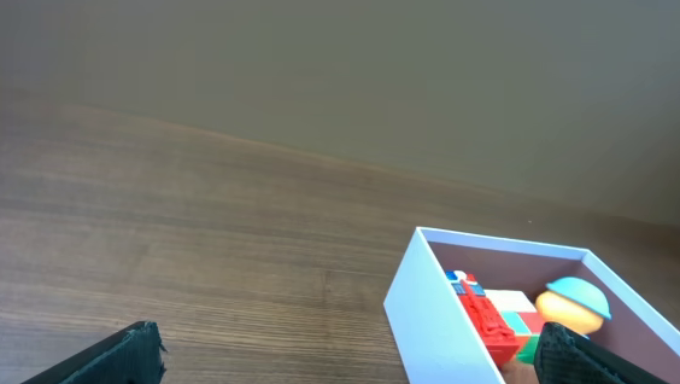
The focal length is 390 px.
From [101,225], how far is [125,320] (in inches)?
4.66

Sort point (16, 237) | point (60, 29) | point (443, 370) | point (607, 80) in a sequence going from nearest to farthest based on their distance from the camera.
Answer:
point (443, 370)
point (16, 237)
point (60, 29)
point (607, 80)

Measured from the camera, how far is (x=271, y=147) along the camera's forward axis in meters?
0.604

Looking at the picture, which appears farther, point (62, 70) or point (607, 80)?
point (607, 80)

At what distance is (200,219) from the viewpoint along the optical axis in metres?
0.407

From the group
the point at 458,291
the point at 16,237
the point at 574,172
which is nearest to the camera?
the point at 458,291

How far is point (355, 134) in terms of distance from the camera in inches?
24.29

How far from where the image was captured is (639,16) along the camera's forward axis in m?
0.565

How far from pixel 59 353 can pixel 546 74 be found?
67.1 cm

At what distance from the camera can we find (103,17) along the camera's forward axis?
0.499 m

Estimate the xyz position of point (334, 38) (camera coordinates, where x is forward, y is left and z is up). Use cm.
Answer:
(53.9, 0.7, 20.9)

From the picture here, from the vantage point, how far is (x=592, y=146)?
67.4cm

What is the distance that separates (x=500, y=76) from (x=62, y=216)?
584 mm

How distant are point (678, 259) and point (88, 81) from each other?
968 millimetres

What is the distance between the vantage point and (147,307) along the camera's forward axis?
29.7 cm

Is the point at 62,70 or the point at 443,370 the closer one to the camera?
the point at 443,370

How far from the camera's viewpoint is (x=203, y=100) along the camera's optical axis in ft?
1.856

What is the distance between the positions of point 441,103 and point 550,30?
0.598 ft

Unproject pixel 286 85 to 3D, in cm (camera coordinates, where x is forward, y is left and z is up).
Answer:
(56.6, 7.6, 15.2)

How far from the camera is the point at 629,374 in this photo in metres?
0.065

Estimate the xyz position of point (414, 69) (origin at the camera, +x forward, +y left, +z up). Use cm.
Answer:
(57.3, -10.9, 17.8)
